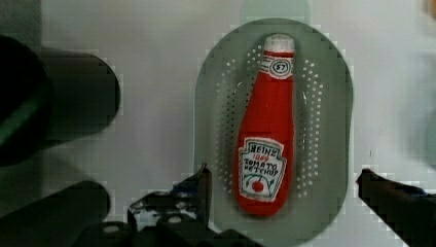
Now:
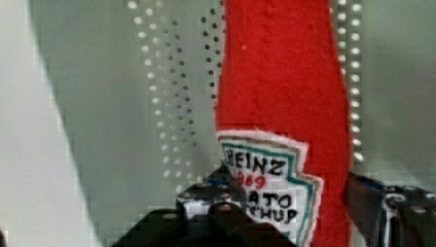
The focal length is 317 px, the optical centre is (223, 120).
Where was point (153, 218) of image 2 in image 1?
on the gripper
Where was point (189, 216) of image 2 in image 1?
on the gripper
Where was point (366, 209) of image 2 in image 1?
on the gripper
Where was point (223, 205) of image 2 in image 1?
on the gripper
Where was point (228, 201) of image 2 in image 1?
on the gripper
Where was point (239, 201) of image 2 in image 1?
on the gripper
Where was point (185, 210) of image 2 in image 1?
on the gripper
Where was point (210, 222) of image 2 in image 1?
on the gripper
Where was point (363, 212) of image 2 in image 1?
on the gripper
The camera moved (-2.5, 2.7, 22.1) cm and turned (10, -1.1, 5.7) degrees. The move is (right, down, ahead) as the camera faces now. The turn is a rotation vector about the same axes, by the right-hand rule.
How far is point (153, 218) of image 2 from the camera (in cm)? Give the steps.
Same point in image 1: it moves with the camera, so can't triangulate
Depth ≈ 9.9 cm
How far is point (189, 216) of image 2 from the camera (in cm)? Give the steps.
Same point in image 1: it moves with the camera, so can't triangulate
Depth ≈ 11.1 cm
